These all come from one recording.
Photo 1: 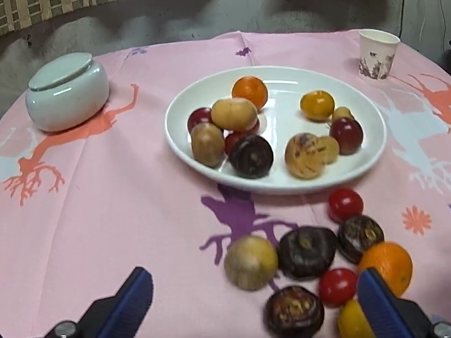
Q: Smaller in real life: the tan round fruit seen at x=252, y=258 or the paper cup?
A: the tan round fruit
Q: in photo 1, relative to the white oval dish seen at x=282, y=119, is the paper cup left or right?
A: right
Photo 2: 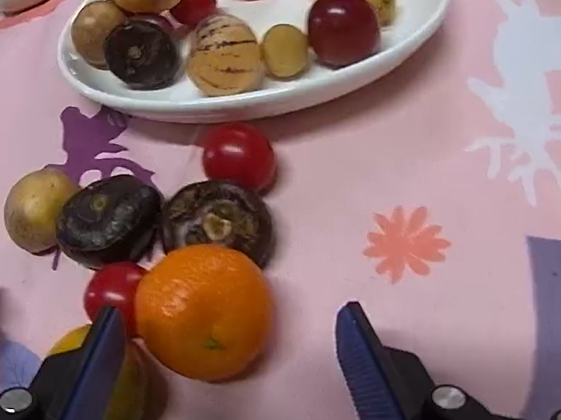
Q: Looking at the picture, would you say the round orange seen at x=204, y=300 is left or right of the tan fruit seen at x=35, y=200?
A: right
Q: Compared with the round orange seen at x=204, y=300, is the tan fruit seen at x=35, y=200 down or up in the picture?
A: up
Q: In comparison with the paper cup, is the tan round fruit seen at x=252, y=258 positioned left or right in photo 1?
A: left
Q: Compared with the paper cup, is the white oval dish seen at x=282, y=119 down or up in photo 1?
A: down
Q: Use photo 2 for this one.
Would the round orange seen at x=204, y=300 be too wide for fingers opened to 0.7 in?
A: yes
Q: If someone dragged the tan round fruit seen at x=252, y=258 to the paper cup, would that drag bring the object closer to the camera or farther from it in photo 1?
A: farther
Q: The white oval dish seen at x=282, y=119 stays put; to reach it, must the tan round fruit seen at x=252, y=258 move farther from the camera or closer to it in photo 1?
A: farther
